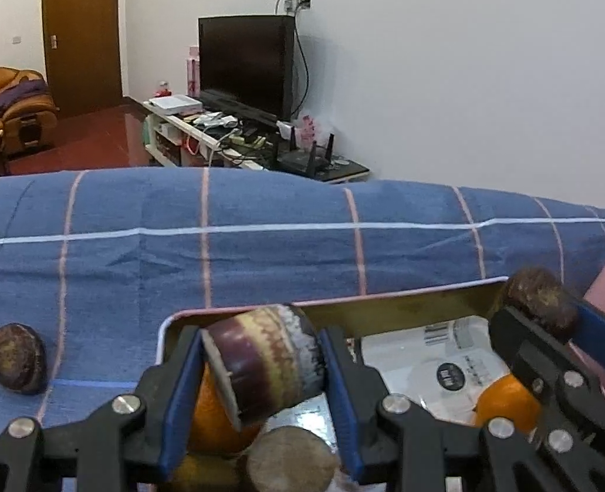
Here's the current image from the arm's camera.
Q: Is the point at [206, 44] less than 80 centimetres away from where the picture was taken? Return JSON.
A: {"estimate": false}
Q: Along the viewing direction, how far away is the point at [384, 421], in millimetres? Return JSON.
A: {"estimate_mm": 76}
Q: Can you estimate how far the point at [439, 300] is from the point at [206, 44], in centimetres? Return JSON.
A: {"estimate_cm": 191.1}
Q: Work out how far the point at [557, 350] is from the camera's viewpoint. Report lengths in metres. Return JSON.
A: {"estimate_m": 0.090}
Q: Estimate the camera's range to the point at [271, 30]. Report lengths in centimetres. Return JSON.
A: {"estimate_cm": 126.6}
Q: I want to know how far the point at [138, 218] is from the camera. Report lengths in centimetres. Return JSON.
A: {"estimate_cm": 19.7}
